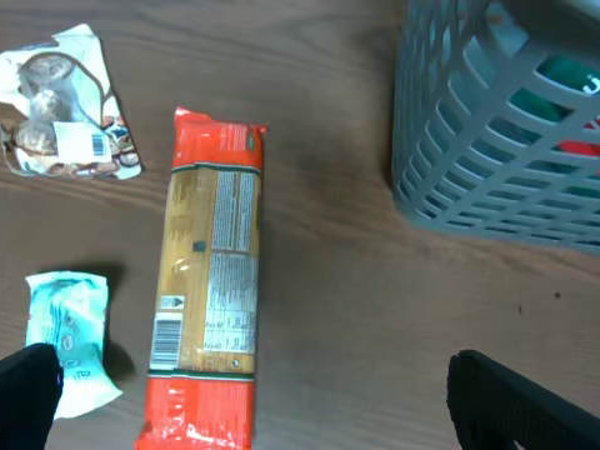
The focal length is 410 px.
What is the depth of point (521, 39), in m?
0.157
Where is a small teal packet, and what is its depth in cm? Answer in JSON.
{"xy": [70, 338], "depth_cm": 32.4}
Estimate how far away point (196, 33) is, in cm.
47.7
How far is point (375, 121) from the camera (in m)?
0.432
